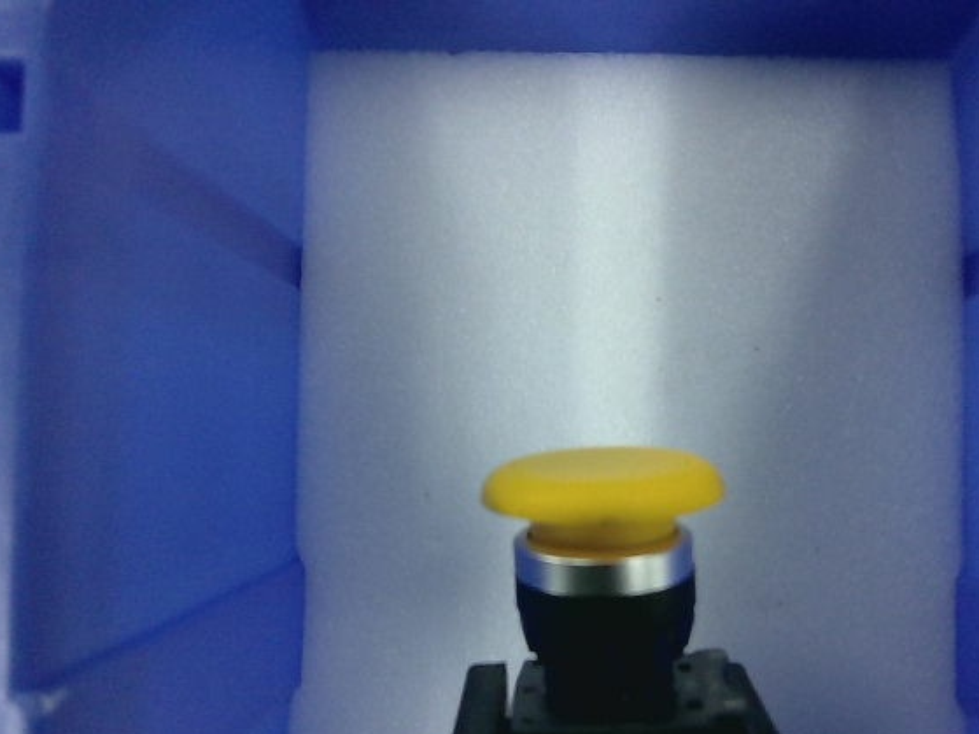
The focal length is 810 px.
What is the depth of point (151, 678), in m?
0.140
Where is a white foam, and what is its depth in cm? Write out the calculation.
Location: (629, 265)
Opposite edges: (300, 430), (958, 430)
Apparent size = 958 - 300 = 658 px
True size: about 17.2 cm
Distance from the camera = focal length * true size / apparent size = 810 * 17.2 / 658 = 21.2 cm
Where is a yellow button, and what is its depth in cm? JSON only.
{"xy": [603, 487], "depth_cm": 13.3}
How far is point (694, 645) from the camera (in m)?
0.212
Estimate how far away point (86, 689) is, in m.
0.121
